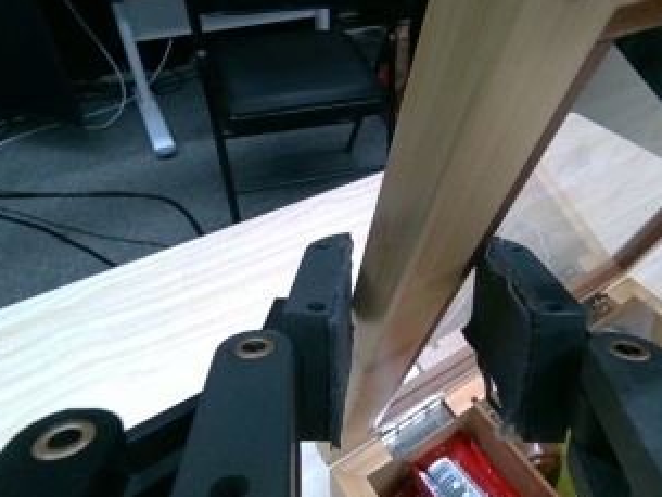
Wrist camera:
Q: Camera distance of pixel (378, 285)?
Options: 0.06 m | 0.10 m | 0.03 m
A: 0.10 m
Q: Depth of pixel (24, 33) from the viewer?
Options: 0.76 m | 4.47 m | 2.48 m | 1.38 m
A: 1.38 m
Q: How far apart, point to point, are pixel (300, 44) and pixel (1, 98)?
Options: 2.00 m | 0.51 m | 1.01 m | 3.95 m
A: 1.01 m
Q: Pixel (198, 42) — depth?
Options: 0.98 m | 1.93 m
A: 0.98 m
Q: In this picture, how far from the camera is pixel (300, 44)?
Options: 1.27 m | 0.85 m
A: 1.27 m
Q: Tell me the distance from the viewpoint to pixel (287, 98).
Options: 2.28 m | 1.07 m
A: 1.07 m
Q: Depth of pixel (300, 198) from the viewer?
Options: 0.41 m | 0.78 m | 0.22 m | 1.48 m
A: 1.48 m
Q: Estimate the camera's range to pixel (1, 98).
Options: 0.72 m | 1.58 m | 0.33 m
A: 1.58 m
